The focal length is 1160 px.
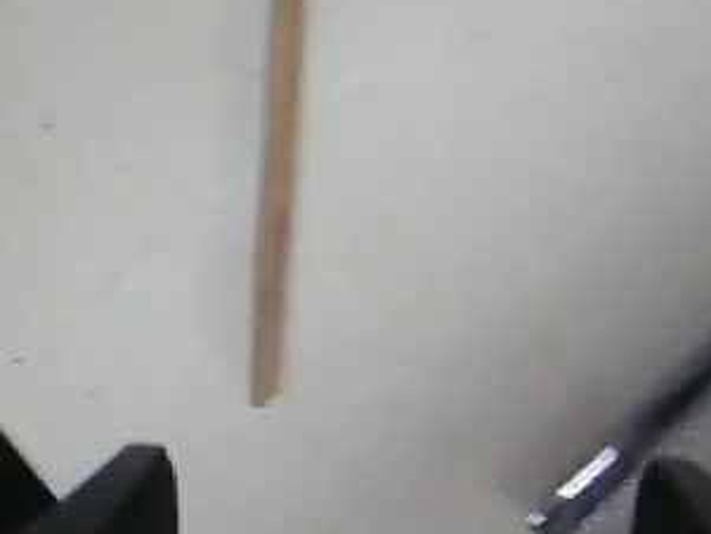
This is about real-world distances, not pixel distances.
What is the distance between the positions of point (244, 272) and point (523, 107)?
7.0 cm

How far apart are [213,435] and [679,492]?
168 mm

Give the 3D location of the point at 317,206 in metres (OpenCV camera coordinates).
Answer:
(-0.008, -0.013, 0.249)

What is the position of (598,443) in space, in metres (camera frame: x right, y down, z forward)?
(0.050, 0.036, 0.241)

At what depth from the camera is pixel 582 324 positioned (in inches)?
9.39

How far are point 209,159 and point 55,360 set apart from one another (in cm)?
6.0

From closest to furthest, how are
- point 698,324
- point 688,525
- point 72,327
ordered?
point 688,525
point 698,324
point 72,327

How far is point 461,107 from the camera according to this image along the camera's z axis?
0.784ft

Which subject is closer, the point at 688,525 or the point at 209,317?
the point at 688,525

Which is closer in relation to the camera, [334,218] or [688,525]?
[688,525]

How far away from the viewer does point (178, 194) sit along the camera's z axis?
0.256m

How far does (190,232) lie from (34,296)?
41 millimetres

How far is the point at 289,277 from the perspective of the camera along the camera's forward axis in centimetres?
25.3

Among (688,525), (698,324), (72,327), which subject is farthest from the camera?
(72,327)

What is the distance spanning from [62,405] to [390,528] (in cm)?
8.1

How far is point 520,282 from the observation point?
240mm

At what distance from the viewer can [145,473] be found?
0.106 metres

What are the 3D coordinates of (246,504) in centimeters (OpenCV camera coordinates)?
(-2.4, 5.3, 26.2)

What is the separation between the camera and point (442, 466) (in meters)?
0.250

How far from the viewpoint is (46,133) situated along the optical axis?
26.2 cm

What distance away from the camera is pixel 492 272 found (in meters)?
0.242

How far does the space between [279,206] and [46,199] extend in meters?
0.055

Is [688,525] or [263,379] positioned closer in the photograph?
[688,525]
